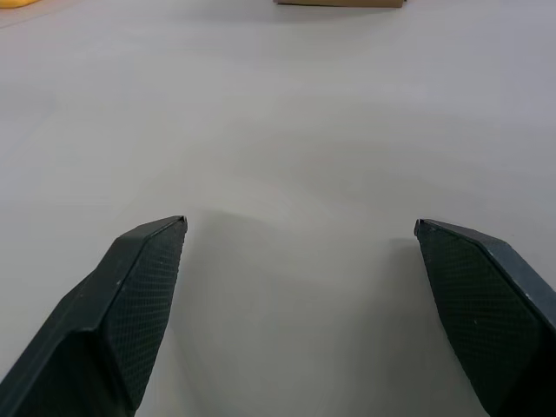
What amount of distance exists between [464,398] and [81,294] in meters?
0.087

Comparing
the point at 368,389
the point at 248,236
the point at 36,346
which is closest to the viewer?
the point at 36,346

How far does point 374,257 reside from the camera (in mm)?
107

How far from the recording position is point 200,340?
0.095 meters

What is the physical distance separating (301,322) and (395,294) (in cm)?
2.8

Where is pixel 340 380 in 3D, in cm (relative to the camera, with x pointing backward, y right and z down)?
(-8.5, 1.6, 4.3)

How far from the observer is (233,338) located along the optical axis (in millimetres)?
95

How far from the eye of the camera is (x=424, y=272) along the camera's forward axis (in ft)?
0.336

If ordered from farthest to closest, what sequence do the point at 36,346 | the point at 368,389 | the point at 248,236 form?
the point at 248,236
the point at 368,389
the point at 36,346

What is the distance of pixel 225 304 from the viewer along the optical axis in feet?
0.332

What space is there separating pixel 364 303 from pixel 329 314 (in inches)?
0.41

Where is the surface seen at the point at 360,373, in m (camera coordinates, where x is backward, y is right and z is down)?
(-0.086, 0.021, 0.041)

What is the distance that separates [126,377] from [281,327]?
44mm

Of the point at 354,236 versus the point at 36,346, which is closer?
the point at 36,346

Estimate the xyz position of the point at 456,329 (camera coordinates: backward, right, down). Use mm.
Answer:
(-78, 41, 28)

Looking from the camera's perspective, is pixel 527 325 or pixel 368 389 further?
pixel 368 389

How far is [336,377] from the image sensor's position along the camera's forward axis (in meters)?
0.086

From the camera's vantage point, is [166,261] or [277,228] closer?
[166,261]

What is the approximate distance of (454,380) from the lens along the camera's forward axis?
0.083 metres

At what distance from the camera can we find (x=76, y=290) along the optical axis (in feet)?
0.207

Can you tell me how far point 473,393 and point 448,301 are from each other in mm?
23

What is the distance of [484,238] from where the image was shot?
2.95 inches

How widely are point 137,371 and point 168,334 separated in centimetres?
3.1
